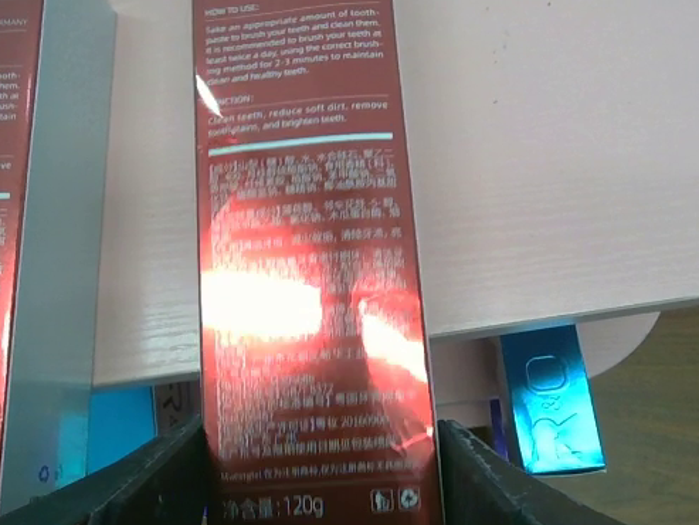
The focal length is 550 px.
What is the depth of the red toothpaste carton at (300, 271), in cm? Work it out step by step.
Physical span ≈ 5.3 cm
Opposite edges: (202, 276), (417, 267)
Span in pixels = sqrt((417 - 202)^2 + (276 - 267)^2) = 215 px
Depth = focal length * physical span / span in pixels = 550 * 5.3 / 215 = 13.6 cm
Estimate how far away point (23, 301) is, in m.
0.14
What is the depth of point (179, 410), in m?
0.31
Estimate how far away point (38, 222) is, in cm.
15.3
